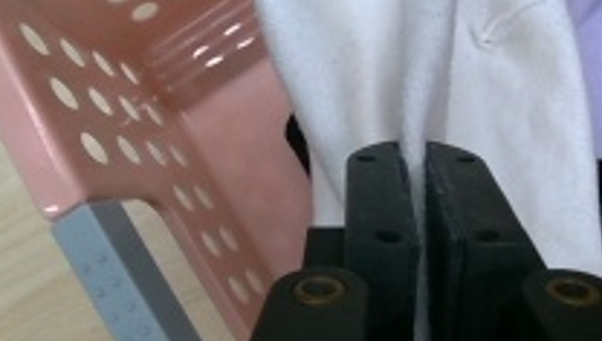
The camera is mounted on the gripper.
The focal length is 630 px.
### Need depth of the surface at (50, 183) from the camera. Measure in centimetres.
14.0 centimetres

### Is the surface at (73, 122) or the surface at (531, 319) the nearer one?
the surface at (531, 319)

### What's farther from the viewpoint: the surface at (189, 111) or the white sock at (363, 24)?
the surface at (189, 111)

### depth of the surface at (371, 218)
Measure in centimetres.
9.0 centimetres

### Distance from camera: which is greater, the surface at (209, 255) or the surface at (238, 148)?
the surface at (238, 148)

